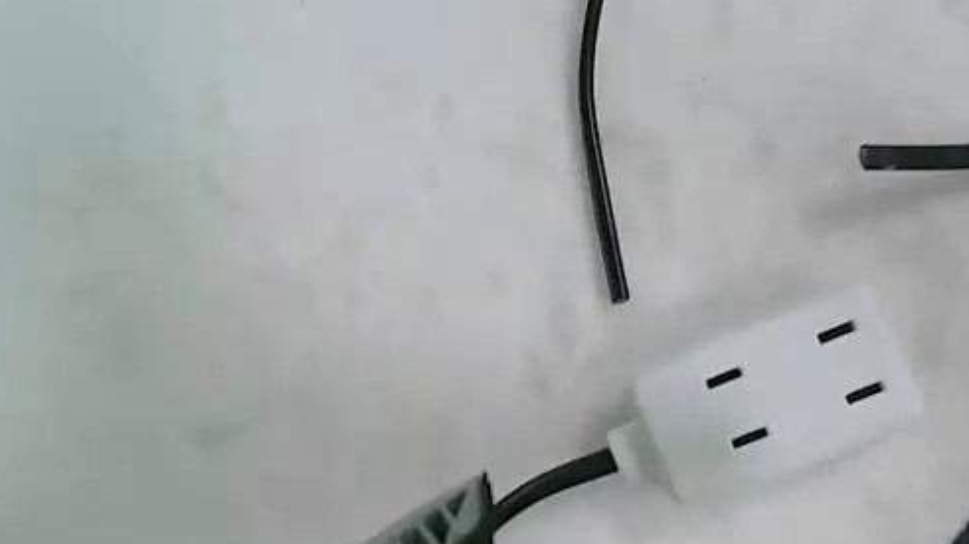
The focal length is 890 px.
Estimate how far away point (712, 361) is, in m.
0.164
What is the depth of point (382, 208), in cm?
19.8
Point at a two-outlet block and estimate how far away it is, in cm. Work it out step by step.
Pixel: (776, 394)
Opposite edges: (616, 458), (903, 350)
Size in pixels = √((903 − 616)² + (458 − 350)²) = 307 px
True size ≈ 5.6 cm
Distance = focal length × true size ÷ size in pixels = 890 × 5.6 ÷ 307 = 16.2 cm
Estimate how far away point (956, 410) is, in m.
0.173
